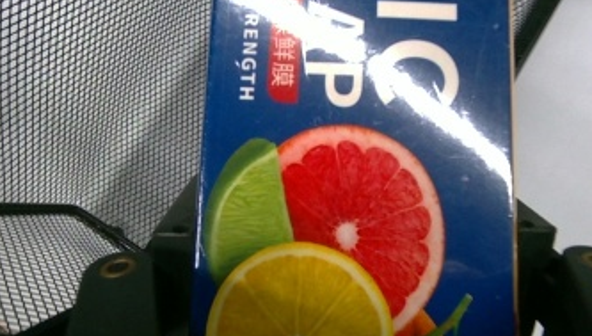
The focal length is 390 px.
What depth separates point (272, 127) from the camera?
0.070 m

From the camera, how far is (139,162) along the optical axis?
241 millimetres

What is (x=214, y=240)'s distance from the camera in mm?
69

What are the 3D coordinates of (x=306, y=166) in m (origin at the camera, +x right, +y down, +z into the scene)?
(0.002, 0.000, 0.069)

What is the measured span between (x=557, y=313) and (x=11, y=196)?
291mm

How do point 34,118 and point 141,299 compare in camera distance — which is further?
point 34,118

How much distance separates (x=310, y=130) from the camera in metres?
0.070

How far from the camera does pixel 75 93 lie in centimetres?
25.1

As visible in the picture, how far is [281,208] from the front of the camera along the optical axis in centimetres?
6.9

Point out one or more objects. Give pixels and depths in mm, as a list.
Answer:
- plastic wrap box (361,182): 69 mm
- basket (61,84): 253 mm

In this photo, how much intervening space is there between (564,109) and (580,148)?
24mm

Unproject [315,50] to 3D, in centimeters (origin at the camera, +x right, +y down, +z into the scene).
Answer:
(0.4, -2.2, 7.1)

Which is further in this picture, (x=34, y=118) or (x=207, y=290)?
(x=34, y=118)

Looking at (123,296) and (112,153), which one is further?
(112,153)

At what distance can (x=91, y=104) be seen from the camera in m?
0.249

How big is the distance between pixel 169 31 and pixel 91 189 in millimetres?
112

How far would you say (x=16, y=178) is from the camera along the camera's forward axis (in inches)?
9.79

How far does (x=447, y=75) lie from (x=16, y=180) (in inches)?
10.79
